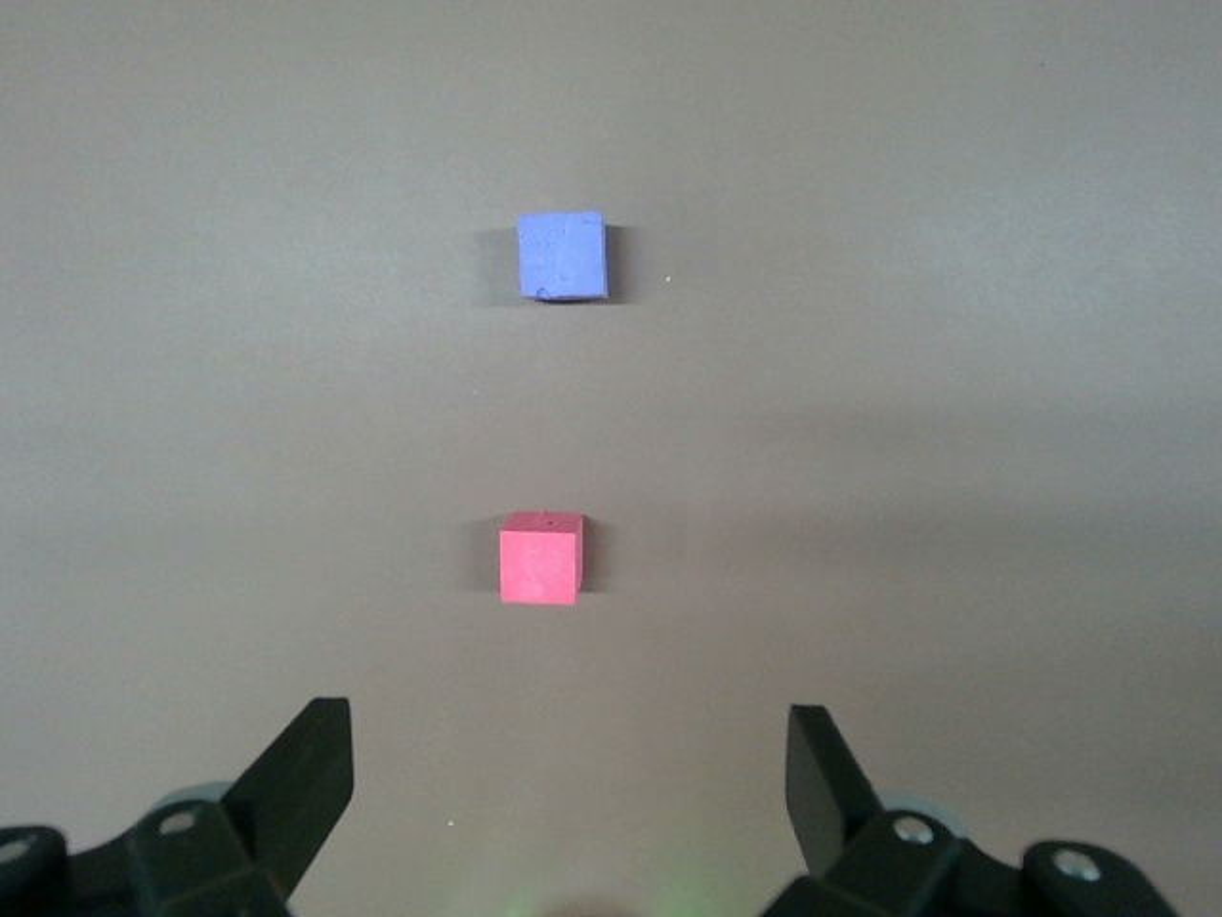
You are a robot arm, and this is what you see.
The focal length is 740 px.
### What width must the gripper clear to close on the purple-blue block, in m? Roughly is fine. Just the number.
0.06

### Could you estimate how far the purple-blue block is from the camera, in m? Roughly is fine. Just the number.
0.54

